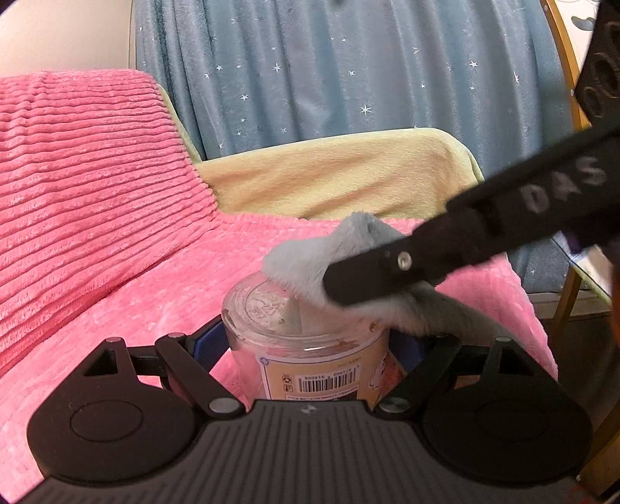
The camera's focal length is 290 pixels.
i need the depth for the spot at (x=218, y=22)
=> 559 mm
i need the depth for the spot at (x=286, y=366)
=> 100 mm
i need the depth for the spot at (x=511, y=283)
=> 256 mm
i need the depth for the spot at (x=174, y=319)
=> 272 mm
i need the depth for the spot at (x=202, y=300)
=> 303 mm
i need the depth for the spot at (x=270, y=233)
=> 494 mm
